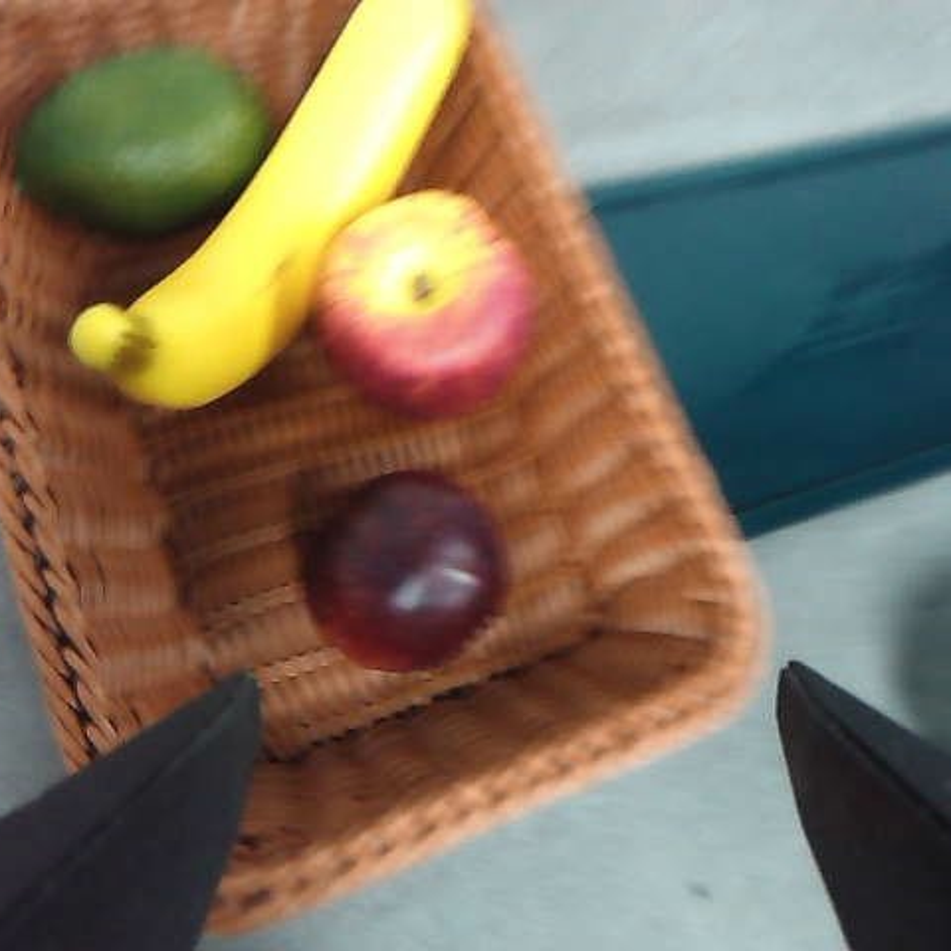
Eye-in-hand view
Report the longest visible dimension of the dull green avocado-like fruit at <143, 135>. 8.1 centimetres.
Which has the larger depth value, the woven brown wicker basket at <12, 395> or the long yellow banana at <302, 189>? The long yellow banana.
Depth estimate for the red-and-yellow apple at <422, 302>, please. 27.4 centimetres.
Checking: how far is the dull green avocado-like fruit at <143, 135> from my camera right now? 28.7 centimetres.
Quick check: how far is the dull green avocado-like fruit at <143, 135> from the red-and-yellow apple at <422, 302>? 10.6 centimetres.
